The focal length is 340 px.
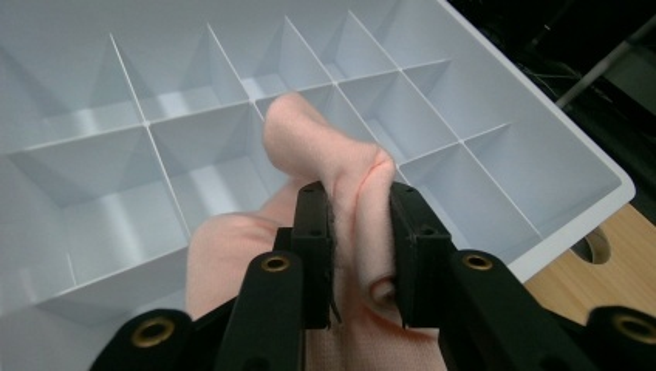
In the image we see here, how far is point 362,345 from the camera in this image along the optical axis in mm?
83

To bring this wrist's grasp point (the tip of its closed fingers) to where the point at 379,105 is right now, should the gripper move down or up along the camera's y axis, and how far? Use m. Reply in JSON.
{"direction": "up", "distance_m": 0.072}

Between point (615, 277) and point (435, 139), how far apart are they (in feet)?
0.613

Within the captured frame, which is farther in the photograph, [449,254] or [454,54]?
[454,54]

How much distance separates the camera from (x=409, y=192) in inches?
3.57

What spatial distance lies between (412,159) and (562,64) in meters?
2.034

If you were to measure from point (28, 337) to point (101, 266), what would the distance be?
0.244 feet

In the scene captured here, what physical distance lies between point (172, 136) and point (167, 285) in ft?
0.264

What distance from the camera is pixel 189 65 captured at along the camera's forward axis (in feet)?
0.796

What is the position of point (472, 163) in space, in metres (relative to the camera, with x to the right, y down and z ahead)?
(0.096, -0.015, 0.221)

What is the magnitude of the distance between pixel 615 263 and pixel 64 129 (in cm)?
42.5

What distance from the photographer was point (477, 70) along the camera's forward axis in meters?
0.261

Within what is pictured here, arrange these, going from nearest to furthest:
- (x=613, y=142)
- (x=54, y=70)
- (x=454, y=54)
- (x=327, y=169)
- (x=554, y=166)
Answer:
(x=327, y=169)
(x=54, y=70)
(x=554, y=166)
(x=454, y=54)
(x=613, y=142)

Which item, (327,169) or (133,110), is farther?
(133,110)

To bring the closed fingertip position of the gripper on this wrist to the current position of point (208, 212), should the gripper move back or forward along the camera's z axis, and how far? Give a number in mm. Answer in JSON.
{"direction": "forward", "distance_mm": 99}

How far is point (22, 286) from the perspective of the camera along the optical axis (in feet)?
0.391

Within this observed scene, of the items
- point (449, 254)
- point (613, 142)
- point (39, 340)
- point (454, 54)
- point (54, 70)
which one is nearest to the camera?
point (449, 254)

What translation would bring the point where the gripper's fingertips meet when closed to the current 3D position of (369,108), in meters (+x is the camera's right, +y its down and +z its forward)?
(0.025, -0.068, 0.161)

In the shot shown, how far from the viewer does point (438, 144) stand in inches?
9.55

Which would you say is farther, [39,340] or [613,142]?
[613,142]

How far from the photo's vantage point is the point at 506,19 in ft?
5.770

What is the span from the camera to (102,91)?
0.225m

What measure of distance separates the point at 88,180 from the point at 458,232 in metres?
0.239

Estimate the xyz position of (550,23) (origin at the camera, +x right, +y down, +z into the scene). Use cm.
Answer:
(111.8, -81.1, 167.6)

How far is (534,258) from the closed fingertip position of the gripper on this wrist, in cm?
10.1

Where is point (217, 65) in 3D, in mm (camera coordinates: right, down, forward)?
(-77, -84, 235)

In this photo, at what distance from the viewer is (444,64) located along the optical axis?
0.903ft
